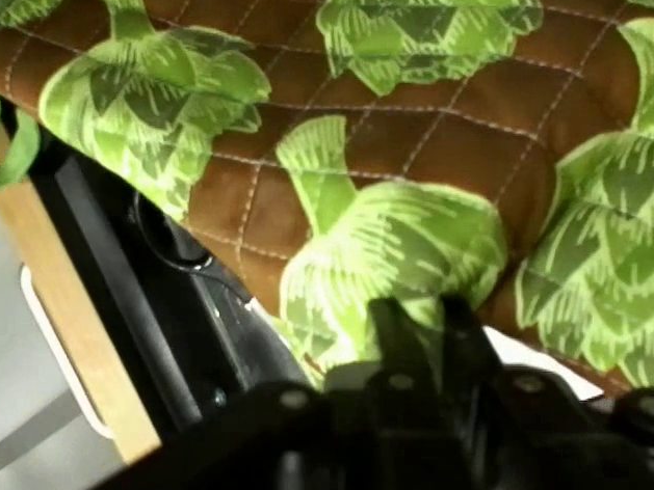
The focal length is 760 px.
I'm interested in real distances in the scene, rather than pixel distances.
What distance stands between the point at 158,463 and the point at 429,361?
65mm

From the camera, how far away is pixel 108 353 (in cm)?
33.2

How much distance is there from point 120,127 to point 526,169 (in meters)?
0.109

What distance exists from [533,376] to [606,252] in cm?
6.1

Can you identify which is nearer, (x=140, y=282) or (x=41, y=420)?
(x=140, y=282)

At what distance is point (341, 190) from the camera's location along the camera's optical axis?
0.606 ft

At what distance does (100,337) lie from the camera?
33.1 centimetres

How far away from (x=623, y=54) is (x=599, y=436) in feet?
0.408

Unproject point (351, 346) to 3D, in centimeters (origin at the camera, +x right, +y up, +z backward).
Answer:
(0.6, -2.3, -17.5)

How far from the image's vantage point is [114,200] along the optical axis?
34.0cm

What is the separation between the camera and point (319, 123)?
0.653ft

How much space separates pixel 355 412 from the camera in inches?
5.00

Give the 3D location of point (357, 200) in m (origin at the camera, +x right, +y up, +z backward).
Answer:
(0.007, 0.010, -0.182)

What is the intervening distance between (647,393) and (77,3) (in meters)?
0.199

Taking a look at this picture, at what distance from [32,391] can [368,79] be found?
3.711 feet

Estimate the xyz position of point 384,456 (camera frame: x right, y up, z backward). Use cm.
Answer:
(0.7, -2.8, -10.0)

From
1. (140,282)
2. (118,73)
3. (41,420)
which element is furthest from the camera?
(41,420)

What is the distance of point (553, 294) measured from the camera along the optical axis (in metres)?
0.181

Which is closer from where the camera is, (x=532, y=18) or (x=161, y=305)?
(x=532, y=18)

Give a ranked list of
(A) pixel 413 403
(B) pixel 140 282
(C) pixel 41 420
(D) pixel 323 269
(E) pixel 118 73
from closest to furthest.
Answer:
1. (A) pixel 413 403
2. (D) pixel 323 269
3. (E) pixel 118 73
4. (B) pixel 140 282
5. (C) pixel 41 420

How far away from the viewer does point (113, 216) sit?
34.1 cm

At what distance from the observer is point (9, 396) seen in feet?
3.915

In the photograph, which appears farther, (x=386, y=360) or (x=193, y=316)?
(x=193, y=316)
